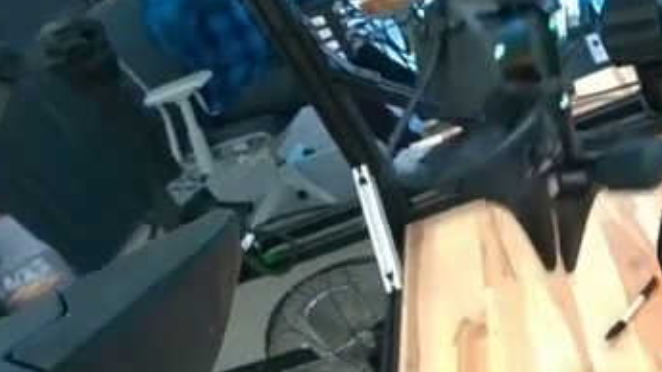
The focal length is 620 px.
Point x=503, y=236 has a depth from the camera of 0.705 metres.
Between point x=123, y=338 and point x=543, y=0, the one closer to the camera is point x=123, y=338.
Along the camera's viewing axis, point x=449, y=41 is 0.396 metres out.
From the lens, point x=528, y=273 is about 0.642 metres away.
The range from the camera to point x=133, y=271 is 0.084 metres.
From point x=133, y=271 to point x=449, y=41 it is 0.345 metres.
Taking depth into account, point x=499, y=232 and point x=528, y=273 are 0.079 metres apart.
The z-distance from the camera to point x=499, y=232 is 0.711 metres.
